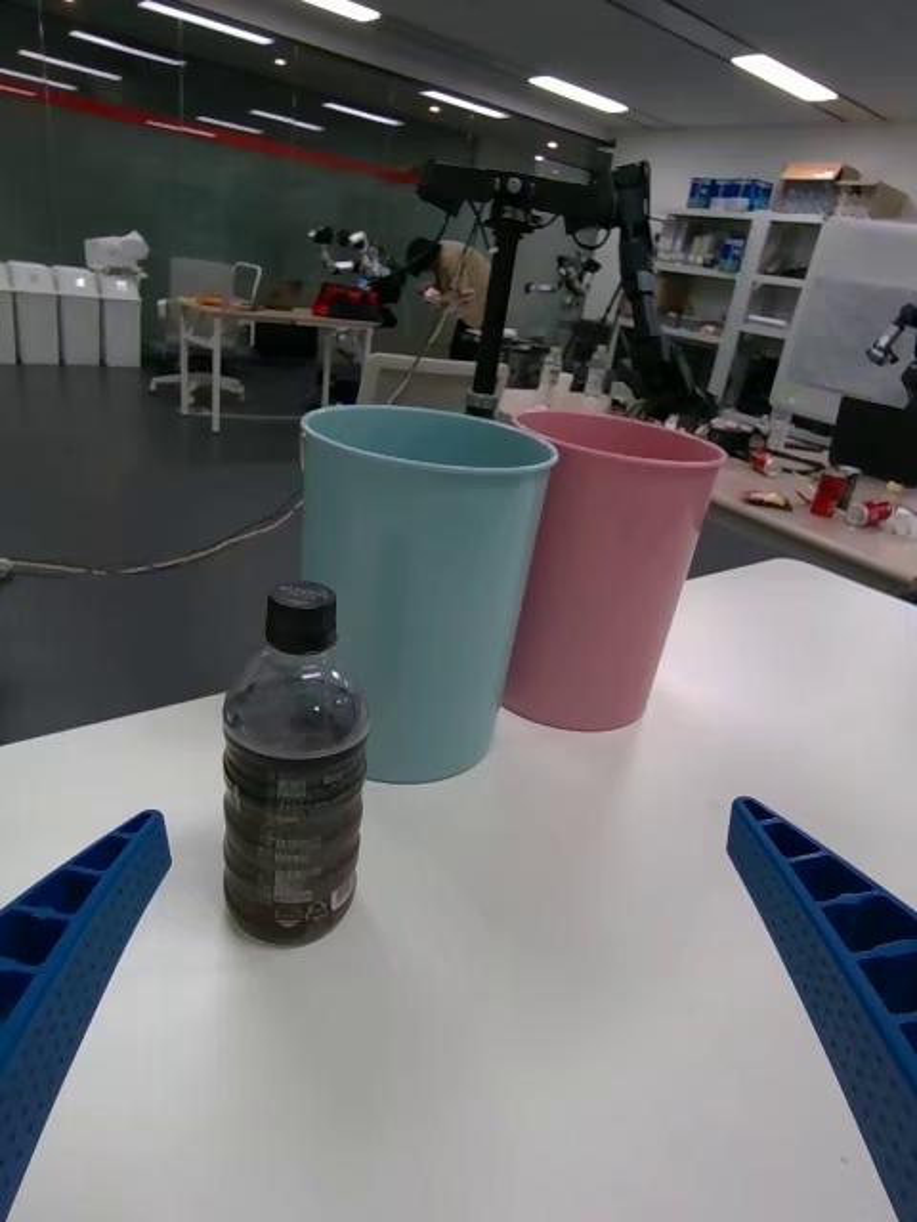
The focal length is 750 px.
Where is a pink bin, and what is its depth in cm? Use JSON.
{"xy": [619, 527], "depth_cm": 51.9}
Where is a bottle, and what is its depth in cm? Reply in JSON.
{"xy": [295, 766], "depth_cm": 32.8}
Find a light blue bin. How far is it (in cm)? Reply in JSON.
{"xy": [428, 548], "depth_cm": 43.0}
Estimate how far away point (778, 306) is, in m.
6.758
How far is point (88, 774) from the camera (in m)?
0.473
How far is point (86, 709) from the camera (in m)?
1.918
